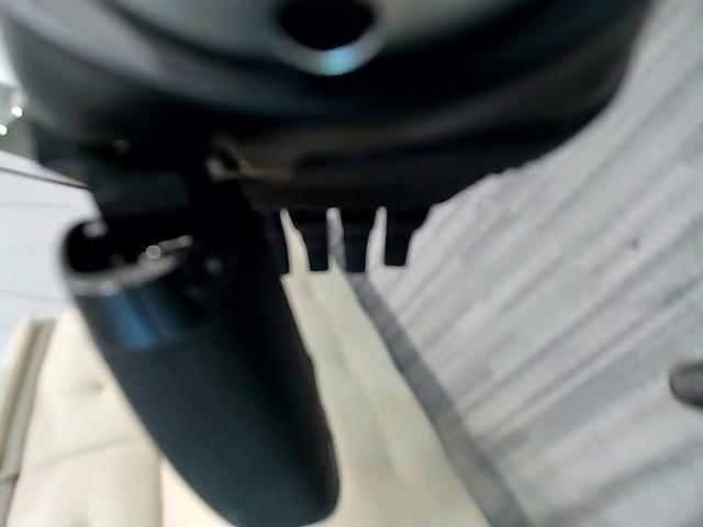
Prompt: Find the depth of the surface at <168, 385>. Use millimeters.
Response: 60 millimeters.

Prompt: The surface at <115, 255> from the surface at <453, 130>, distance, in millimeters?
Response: 68 millimeters.

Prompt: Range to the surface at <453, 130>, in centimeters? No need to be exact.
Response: 6 centimeters.

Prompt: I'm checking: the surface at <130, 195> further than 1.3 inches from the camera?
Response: Yep.

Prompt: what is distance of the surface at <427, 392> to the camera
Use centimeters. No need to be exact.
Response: 94 centimeters.

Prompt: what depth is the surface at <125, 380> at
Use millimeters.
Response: 61 millimeters.

